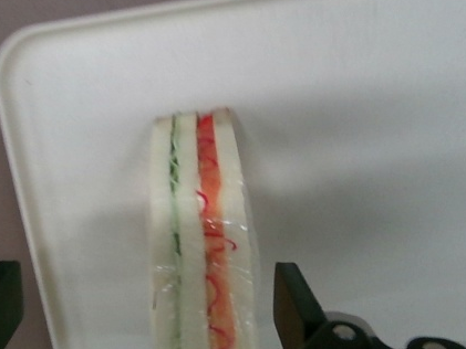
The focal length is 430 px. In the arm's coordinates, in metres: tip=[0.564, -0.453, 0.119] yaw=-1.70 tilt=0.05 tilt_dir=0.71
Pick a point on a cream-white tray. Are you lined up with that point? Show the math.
Cream-white tray: pixel (379, 136)
Going straight down, the gripper lands at: (163, 214)
Error right in the picture ~ 0.132 m
Error up in the picture ~ 0.033 m
Picture right, in the arm's axes = (cos(yaw), sin(yaw)) = (cos(-1.70), sin(-1.70)) = (-0.129, -0.992)
Picture up, in the arm's axes = (-sin(yaw), cos(yaw)) = (0.992, -0.129)
Move = error right * picture right + error up * picture up = 0.132 * (-0.129, -0.992) + 0.033 * (0.992, -0.129) = (0.016, -0.135) m
Target = tip + move = (0.564, -0.453) + (0.016, -0.135) = (0.580, -0.588) m
Distance to move = sqrt(0.016**2 + (-0.135)**2) = 0.136 m
Lined up (within 0.02 m)? 0.136 >= 0.02, so no
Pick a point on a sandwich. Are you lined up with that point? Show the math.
Sandwich: pixel (202, 234)
Going straight down, the gripper lands at: (163, 214)
Error right in the picture ~ 0.020 m
Error up in the picture ~ -0.007 m
Picture right, in the arm's axes = (cos(yaw), sin(yaw)) = (cos(-1.70), sin(-1.70)) = (-0.129, -0.992)
Picture up, in the arm's axes = (-sin(yaw), cos(yaw)) = (0.992, -0.129)
Move = error right * picture right + error up * picture up = 0.020 * (-0.129, -0.992) + (-0.007) * (0.992, -0.129) = (-0.010, -0.019) m
Target = tip + move = (0.564, -0.453) + (-0.010, -0.019) = (0.554, -0.472) m
Distance to move = sqrt((-0.010)**2 + (-0.019)**2) = 0.021 m
Lined up (within 0.02 m)? 0.021 >= 0.02, so no
